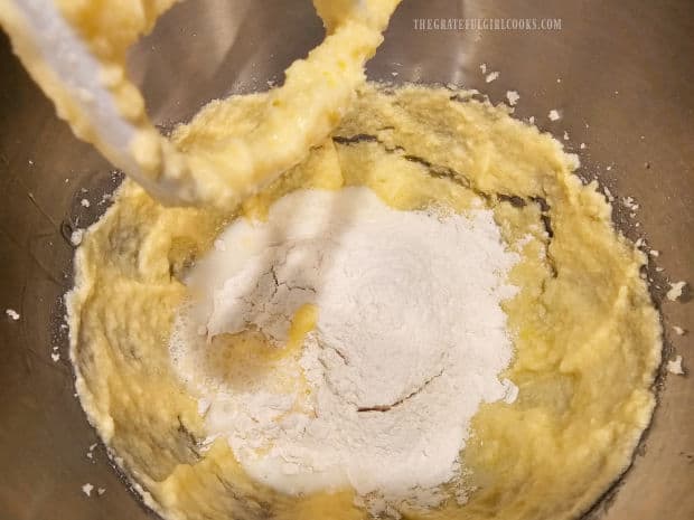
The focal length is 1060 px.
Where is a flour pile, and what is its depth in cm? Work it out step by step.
Position in the image: (356, 342)
Endpoints: (185, 379), (514, 292)
Size in the image = √((514 − 185)² + (379 − 292)²) = 340 px
True size ≈ 10.5 cm
Depth = focal length × true size / size in the image = 1060 × 10.5 / 340 = 32.7 cm
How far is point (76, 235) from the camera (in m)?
0.311
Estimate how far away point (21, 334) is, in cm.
29.2
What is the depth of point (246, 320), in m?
0.333
